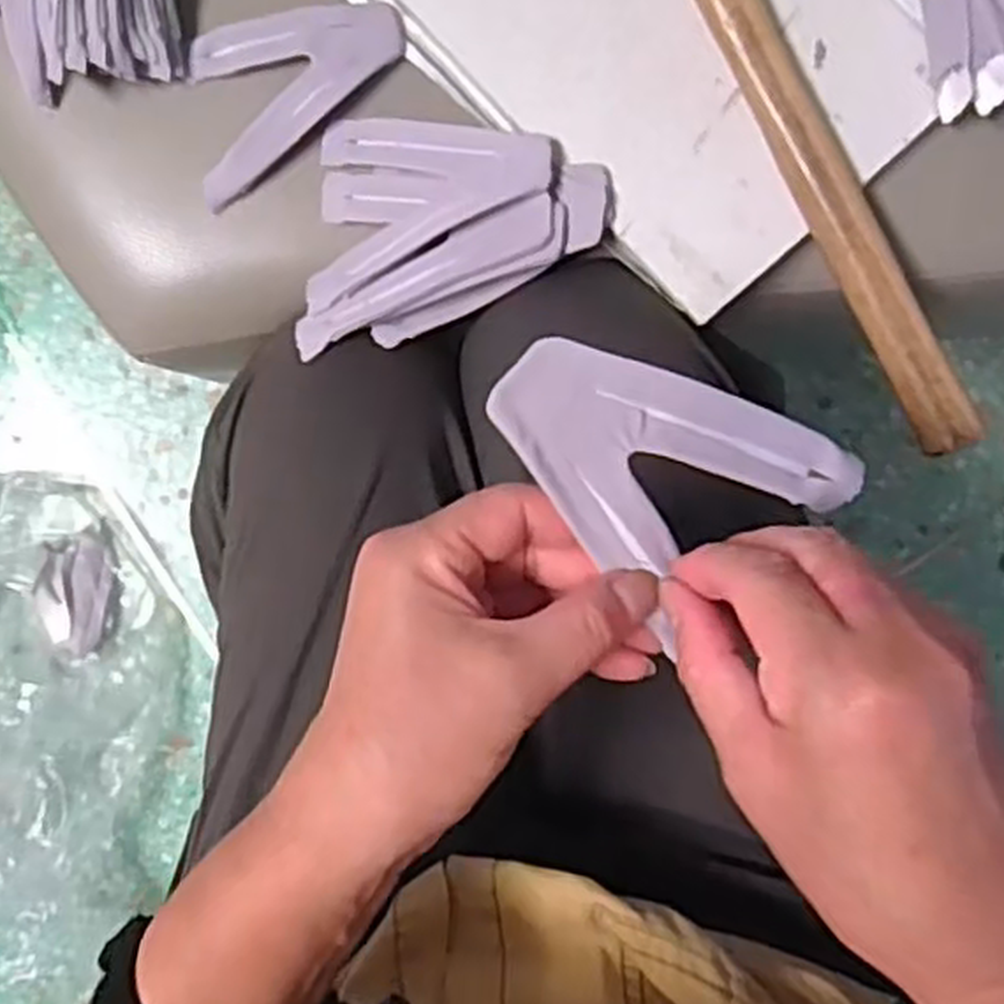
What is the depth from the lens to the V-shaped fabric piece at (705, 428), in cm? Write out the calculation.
Opposite edges: (492, 386), (834, 512)
Physical size parallel to the image plane ≈ 11.1 cm
Size in pixels = √((834 - 492)² + (512 - 386)²) = 364 px
Focal length ≈ 1040 px
Depth = focal length × physical size / size in pixels = 1040 × 11.1 / 364 = 31.7 cm
